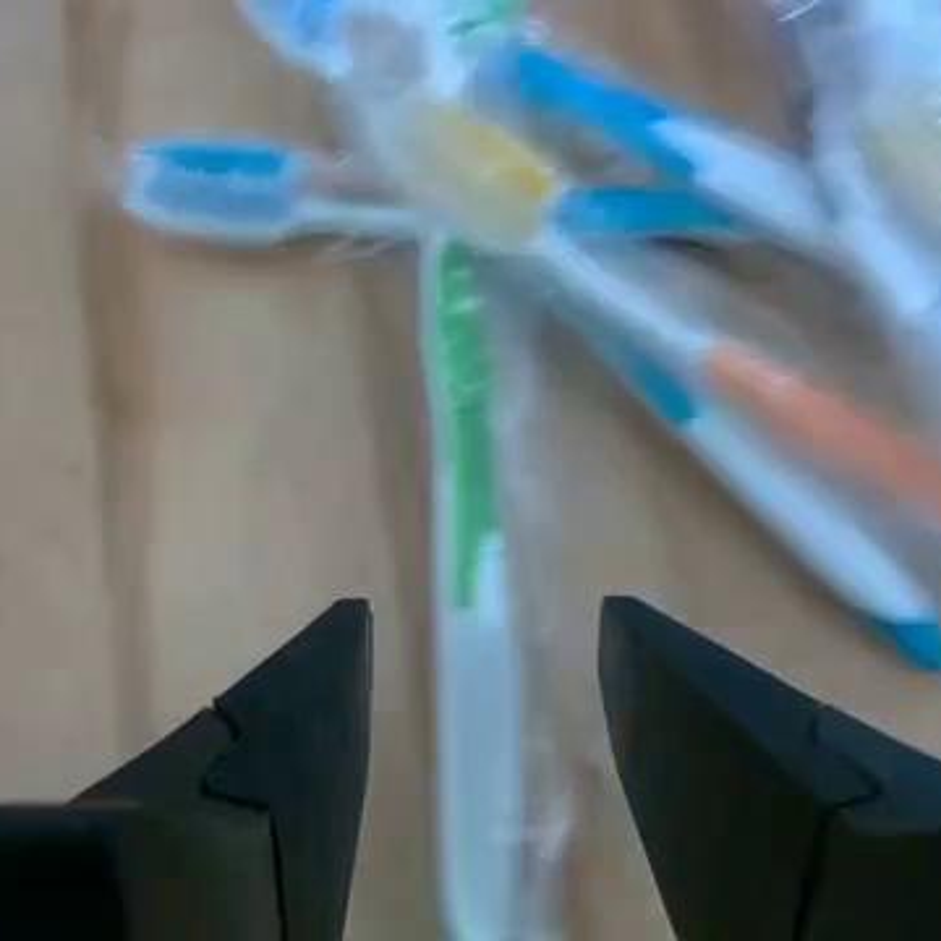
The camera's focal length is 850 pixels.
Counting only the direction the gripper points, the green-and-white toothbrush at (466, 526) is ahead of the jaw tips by three centimetres.
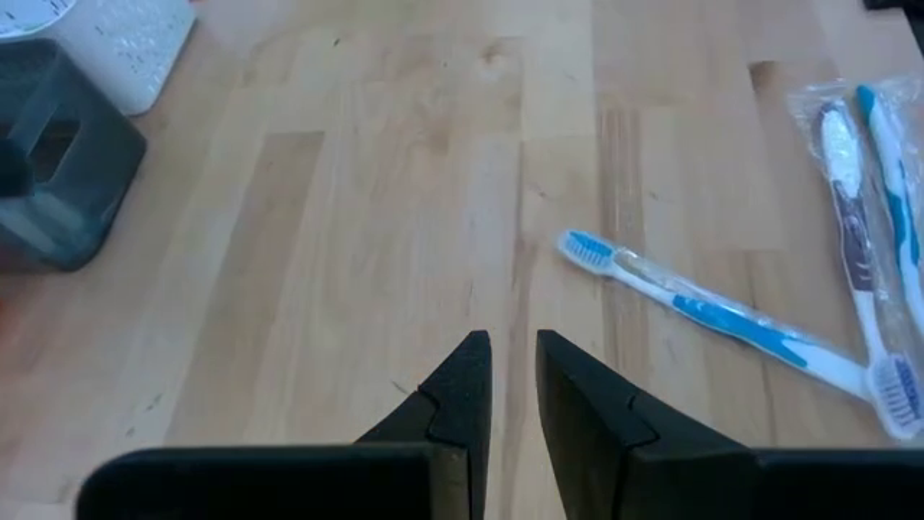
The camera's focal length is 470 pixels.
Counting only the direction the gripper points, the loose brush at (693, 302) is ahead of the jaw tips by twelve centimetres.
